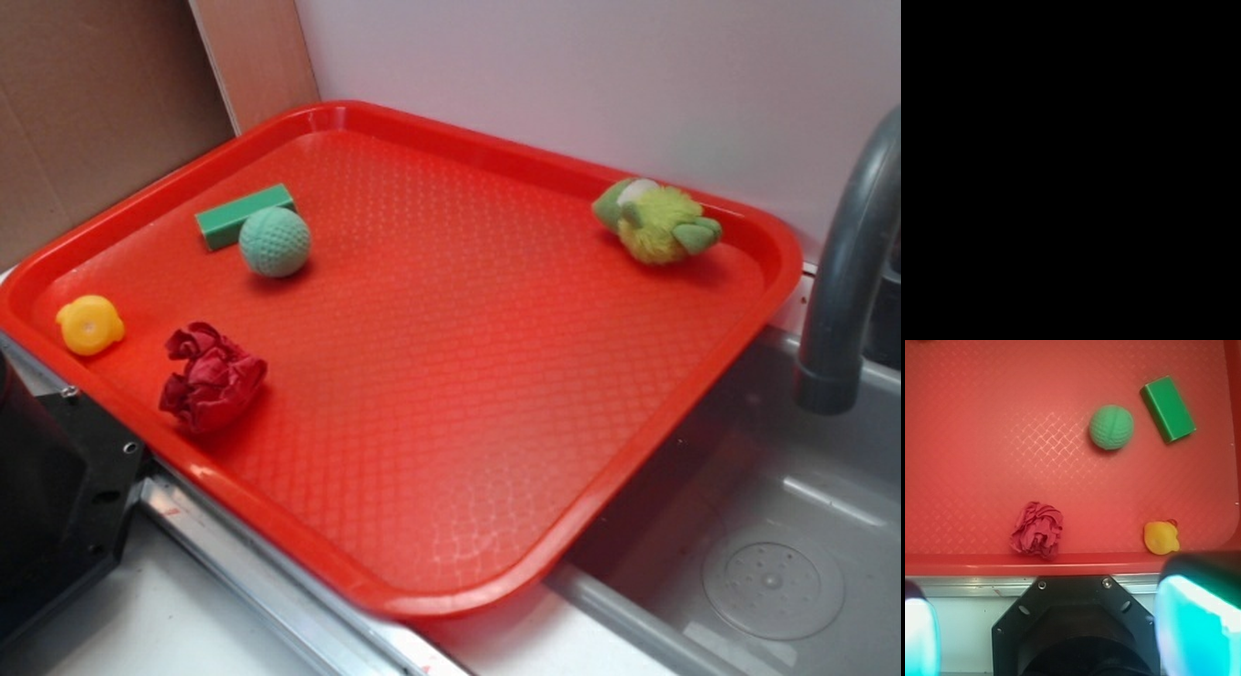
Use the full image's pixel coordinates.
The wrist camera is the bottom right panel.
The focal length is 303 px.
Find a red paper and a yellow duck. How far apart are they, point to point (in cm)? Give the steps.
Red paper: at (1037, 530), depth ≈ 27.6 cm
Yellow duck: at (1162, 535), depth ≈ 28.5 cm
Gap in the image plane ≈ 11.8 cm
Depth gap = 28.5 - 27.6 = 0.9 cm
Total distance = sqrt(gap in the image plane^2 + depth gap^2) = sqrt(11.8^2 + 0.9^2) = 11.8 cm
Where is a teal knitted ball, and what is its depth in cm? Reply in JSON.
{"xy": [1111, 427], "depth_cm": 28.2}
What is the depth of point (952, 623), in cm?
29.1
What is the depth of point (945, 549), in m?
0.294
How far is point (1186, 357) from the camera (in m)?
0.314
